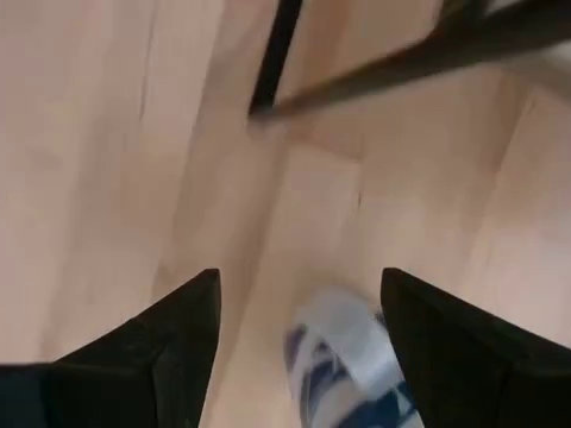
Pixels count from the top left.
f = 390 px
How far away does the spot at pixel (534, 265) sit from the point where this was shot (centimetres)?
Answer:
26.4 centimetres
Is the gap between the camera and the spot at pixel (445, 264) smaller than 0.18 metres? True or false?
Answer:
False
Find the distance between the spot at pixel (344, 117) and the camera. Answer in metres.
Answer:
0.210 metres
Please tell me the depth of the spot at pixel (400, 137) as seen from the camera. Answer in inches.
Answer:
8.7 inches
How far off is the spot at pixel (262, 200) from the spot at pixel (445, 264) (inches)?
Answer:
4.9 inches
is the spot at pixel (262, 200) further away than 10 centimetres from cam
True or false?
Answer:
True
